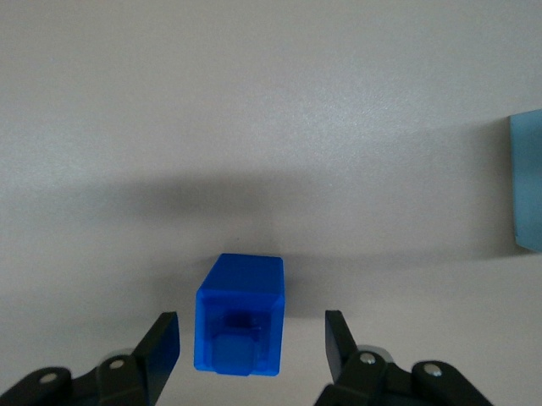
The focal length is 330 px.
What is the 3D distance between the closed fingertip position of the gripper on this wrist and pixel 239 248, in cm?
8.2

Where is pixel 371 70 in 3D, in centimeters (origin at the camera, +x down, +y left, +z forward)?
(-8.9, -6.5, 21.8)

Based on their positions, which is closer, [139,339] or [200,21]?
[200,21]

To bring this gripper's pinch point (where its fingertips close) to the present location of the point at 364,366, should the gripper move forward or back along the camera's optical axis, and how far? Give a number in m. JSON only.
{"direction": "back", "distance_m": 0.056}

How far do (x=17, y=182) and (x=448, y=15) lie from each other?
31.6 centimetres

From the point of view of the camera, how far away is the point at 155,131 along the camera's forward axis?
0.734ft

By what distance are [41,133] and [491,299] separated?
0.34 metres

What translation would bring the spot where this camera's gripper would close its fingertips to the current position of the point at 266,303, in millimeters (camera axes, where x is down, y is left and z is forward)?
(-2, -5, 13)

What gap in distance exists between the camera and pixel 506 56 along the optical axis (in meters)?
0.21

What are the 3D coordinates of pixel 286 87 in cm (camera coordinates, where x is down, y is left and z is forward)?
(-7.8, -0.8, 21.9)

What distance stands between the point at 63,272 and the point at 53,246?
0.067ft

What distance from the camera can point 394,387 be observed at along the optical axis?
9.4 cm

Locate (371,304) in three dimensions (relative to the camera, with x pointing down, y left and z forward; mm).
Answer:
(73, -70, 237)

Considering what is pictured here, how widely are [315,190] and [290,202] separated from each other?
0.064 ft

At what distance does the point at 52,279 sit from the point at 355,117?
246mm

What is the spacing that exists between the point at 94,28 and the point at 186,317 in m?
0.21

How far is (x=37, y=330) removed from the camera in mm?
241

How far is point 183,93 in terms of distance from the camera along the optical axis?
8.68 inches

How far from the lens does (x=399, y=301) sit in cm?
23.6

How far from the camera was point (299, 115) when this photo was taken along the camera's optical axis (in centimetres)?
22.2

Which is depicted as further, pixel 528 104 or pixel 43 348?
pixel 43 348

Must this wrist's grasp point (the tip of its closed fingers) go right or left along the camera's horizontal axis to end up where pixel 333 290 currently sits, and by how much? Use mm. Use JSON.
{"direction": "right", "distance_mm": 52}

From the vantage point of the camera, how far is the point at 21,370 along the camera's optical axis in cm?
24.5

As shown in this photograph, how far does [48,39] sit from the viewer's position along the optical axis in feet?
0.71
